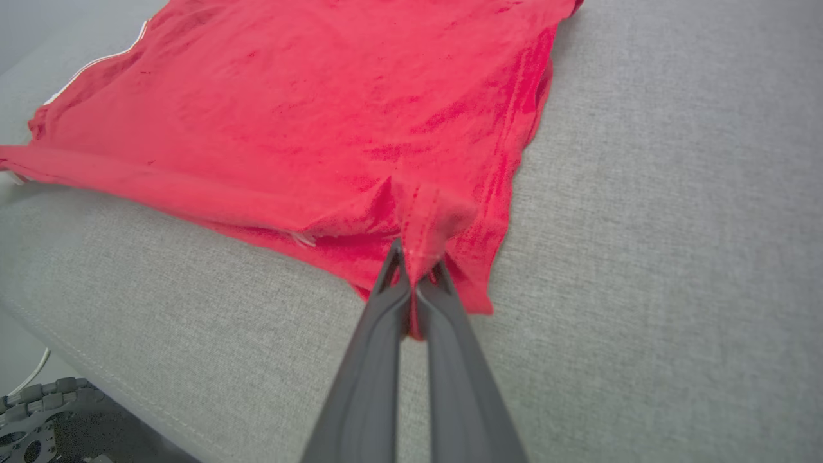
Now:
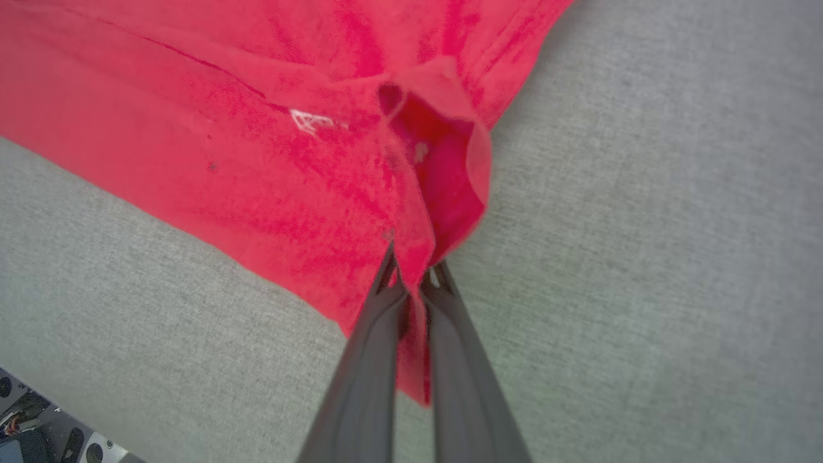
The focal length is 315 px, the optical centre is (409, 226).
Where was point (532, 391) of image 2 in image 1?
[565, 318]
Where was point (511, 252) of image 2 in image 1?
[531, 216]
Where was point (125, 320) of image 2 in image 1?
[235, 291]
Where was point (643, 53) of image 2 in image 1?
[599, 99]
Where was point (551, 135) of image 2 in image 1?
[547, 146]
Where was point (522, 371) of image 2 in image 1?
[554, 301]
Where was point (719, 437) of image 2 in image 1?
[738, 350]
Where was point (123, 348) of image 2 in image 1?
[228, 315]
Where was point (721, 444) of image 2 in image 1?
[742, 356]
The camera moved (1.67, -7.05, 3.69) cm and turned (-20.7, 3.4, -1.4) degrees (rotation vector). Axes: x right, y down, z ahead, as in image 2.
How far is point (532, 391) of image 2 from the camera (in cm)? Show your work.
Match in image 1: (565, 318)
Lens distortion: small
Corrected for the turn = (565, 318) rotated by (20.7, -3.4, 1.4) degrees = (536, 204)
Disparity in y = 204 - 391 = -187 px
Pixels from centre = 204 - 226 = -22 px
Depth = (focal length * move down - pixels from centre * move ahead) / disparity = (315 * (-7.05) - (-22) * 3.69) / (-187) = (-2220.75 - (-81.18)) / (-187) = -2139.57 / (-187) = 11.4 cm
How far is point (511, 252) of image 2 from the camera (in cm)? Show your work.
Match in image 1: (531, 216)
Lens distortion: small
Corrected for the turn = (531, 216) rotated by (20.7, -3.4, 1.4) degrees = (520, 100)
Disparity in y = 100 - 252 = -152 px
Pixels from centre = 100 - 226 = -126 px
Depth = (focal length * move down - pixels from centre * move ahead) / disparity = (315 * (-7.05) - (-126) * 3.69) / (-152) = (-2220.75 - (-464.94)) / (-152) = -1755.81 / (-152) = 11.6 cm
